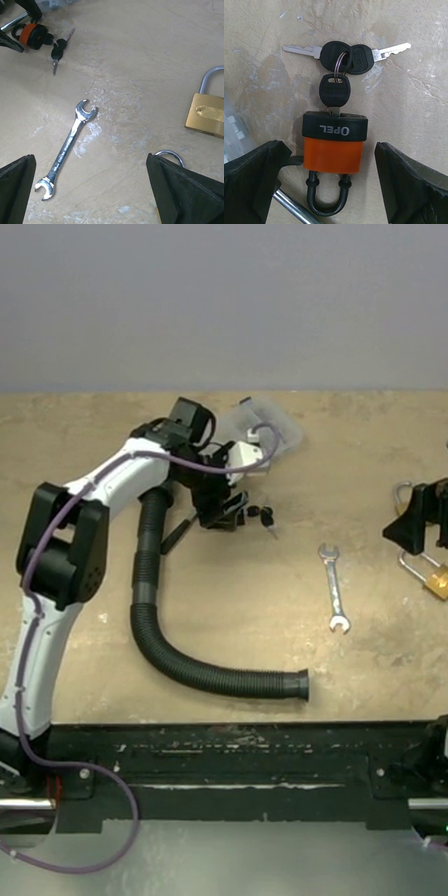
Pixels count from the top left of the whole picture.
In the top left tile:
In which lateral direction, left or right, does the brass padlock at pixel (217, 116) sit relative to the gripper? right
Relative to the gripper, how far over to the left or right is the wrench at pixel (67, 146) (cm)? 3.8 left
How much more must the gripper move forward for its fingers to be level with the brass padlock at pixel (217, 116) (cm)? 10.8
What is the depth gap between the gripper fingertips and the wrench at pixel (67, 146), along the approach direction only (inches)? 4.8
